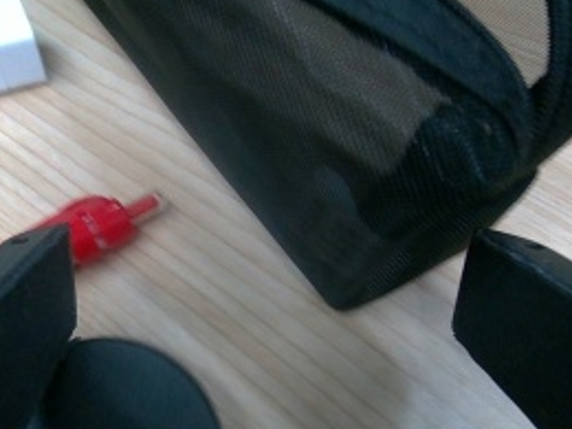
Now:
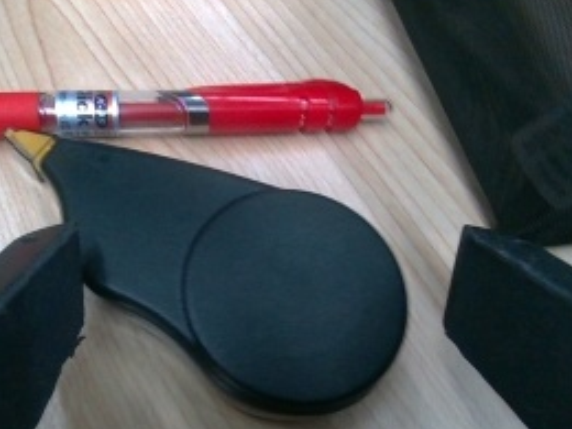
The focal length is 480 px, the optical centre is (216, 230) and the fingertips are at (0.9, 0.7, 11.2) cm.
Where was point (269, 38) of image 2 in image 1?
[28, 163]
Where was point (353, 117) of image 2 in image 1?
[127, 229]
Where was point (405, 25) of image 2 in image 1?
[162, 97]
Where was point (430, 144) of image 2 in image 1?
[232, 220]
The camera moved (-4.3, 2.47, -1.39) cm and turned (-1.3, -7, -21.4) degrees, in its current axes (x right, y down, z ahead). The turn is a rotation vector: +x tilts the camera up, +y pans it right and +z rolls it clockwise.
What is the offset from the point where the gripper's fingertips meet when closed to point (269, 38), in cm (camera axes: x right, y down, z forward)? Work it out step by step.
Match in image 1: (28, 163)
Lens distortion: small
Without the rotation = (28, 163) rotated by (1.3, 7, 21.4) degrees = (128, 103)
Shift in x = 128 - 269 = -141 px
Pixels from centre = 128 - 216 = -88 px
Depth = (focal length × move right - pixels from centre × move ahead) / shift = (480 × (-4.3) - (-88) × (-1.39)) / (-141) = (-2064 - 122.32) / (-141) = -2186.32 / (-141) = 15.5 cm
Right of the camera = (x - centre x) × depth / focal length = (269 - 216) × 15.5 / 480 = 1.7 cm
Down from the camera = (y - centre y) × depth / focal length = (38 - 230) × 15.5 / 480 = -6.2 cm
Offset = (right, down, depth) - fingertips = (1.7, -6.2, 15.5) - (0.9, 0.7, 11.2) = (0.8, -6.9, 4.3) cm
Between the fingers? no
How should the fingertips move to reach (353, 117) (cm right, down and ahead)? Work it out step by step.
Match in image 1: (127, 229)
Lens distortion: small
Without the rotation = (127, 229) rotated by (1.3, 7, 21.4) degrees = (194, 197)
Shift in x = 194 - 353 = -159 px
Pixels from centre = 194 - 216 = -22 px
Depth = (focal length × move right - pixels from centre × move ahead) / shift = (480 × (-4.3) - (-22) × (-1.39)) / (-159) = (-2064 - 30.58) / (-159) = -2094.58 / (-159) = 13.2 cm
Right of the camera = (x - centre x) × depth / focal length = (353 - 216) × 13.2 / 480 = 3.8 cm
Down from the camera = (y - centre y) × depth / focal length = (117 - 230) × 13.2 / 480 = -3.1 cm
Offset = (right, down, depth) - fingertips = (3.8, -3.1, 13.2) - (0.9, 0.7, 11.2) = (2.9, -3.8, 2.0) cm
Between the fingers? no
